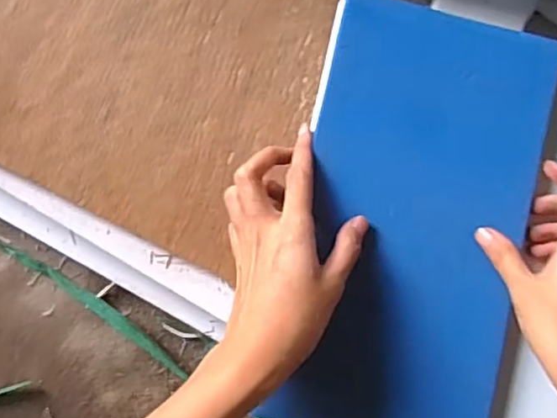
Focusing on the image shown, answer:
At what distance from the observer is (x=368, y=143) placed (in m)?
0.410

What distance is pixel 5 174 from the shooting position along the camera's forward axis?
41.8 centimetres

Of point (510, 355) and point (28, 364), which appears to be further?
point (28, 364)

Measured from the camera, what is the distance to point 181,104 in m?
0.422

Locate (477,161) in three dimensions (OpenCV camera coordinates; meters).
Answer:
(0.131, -0.031, 0.407)

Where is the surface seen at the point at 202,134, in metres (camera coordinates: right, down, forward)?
(-0.054, -0.052, 0.423)

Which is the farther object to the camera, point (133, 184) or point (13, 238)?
point (13, 238)

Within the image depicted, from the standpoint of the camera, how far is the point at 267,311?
1.152ft

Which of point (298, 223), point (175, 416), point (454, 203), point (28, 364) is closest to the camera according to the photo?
point (175, 416)

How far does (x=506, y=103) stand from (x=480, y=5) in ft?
0.296

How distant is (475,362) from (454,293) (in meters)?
0.045

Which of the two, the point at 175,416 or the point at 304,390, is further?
the point at 304,390

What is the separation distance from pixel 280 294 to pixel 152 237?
116 mm

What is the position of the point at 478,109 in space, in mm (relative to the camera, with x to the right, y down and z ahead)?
(132, -66, 408)

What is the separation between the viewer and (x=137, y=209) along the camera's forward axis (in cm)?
41.9

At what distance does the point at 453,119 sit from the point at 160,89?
20.0 centimetres

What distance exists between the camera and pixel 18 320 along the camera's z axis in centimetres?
48.6

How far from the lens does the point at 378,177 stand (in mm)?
409

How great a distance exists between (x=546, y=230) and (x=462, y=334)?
0.089 m

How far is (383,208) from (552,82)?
0.141m

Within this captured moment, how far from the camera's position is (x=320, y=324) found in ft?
1.174

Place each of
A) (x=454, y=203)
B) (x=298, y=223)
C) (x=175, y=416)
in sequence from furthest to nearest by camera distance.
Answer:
(x=454, y=203), (x=298, y=223), (x=175, y=416)

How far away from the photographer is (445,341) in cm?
40.6
